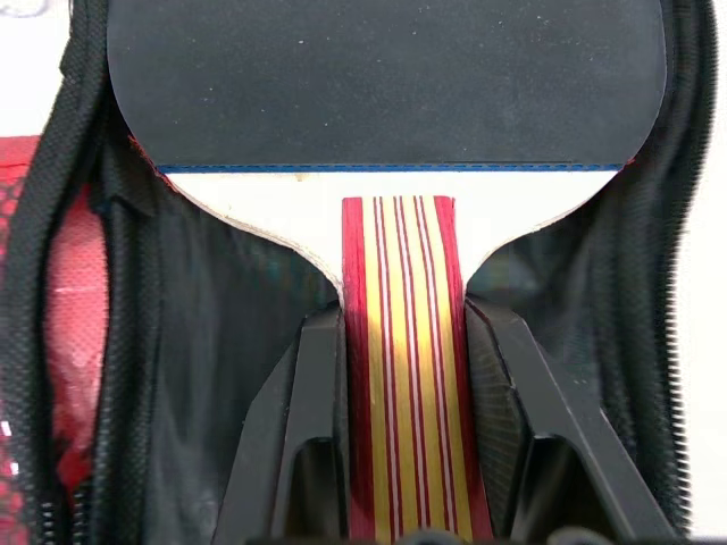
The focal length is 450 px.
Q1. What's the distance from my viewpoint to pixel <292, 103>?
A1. 0.109 m or so.

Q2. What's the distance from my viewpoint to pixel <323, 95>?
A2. 0.109 m or so.

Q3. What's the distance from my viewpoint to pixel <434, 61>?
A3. 0.112 m or so.

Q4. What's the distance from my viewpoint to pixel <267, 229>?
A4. 0.103 m or so.

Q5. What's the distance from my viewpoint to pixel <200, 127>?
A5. 0.107 m or so.

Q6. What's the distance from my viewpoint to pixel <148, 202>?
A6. 0.113 m or so.

